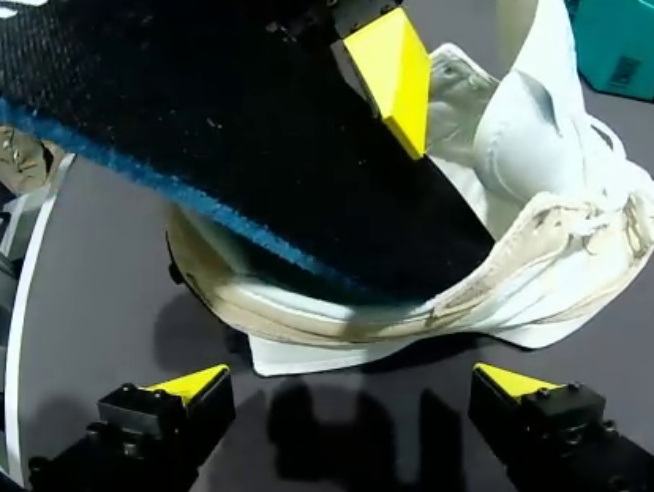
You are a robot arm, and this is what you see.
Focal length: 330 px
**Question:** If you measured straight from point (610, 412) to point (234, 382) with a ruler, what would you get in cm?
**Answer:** 23.2

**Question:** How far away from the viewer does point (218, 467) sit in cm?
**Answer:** 15.1

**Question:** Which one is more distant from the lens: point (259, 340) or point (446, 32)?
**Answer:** point (446, 32)

